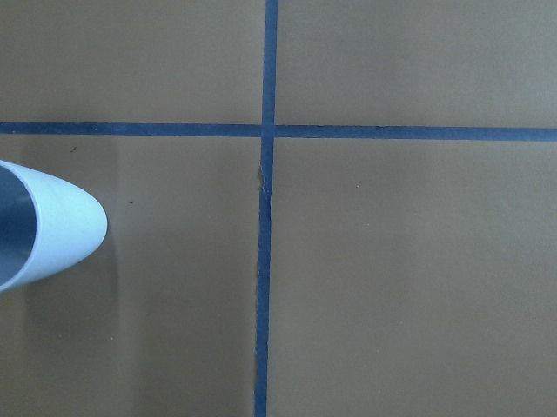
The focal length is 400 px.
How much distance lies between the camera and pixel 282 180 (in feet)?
1.058

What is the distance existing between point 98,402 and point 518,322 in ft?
1.121

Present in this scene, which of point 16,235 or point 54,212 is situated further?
point 16,235

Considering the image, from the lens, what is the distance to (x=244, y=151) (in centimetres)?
32.4

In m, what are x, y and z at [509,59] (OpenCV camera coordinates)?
(0.181, -0.116, 0.315)

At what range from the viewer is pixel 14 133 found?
0.332m

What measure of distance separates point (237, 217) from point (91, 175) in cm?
12.4

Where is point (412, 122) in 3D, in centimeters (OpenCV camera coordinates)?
(10.5, -6.7, 31.8)

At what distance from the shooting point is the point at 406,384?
31.7cm

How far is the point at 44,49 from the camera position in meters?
0.332

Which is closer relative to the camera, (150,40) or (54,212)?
(54,212)

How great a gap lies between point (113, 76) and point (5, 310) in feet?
0.701

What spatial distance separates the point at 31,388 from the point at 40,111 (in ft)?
0.753

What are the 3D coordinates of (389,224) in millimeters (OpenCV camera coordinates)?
(87, 14, 319)

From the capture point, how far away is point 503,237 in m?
0.315

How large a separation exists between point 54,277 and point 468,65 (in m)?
0.375

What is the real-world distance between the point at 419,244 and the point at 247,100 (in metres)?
0.178

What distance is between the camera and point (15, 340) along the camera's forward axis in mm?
331

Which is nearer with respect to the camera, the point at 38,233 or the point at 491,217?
the point at 38,233

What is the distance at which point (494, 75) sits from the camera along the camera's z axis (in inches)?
12.42

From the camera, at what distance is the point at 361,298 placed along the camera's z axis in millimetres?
319
